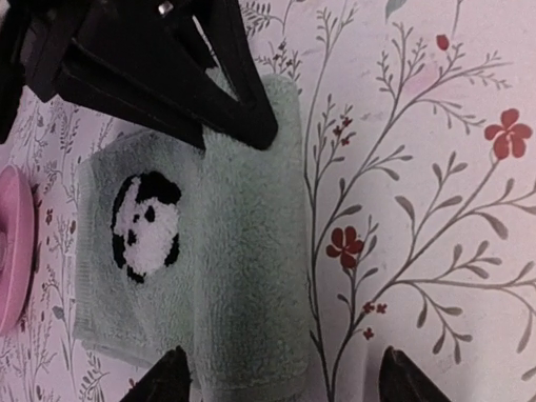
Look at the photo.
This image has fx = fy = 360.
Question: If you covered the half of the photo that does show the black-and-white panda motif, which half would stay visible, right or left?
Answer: right

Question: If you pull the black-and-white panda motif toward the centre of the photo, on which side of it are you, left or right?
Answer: right

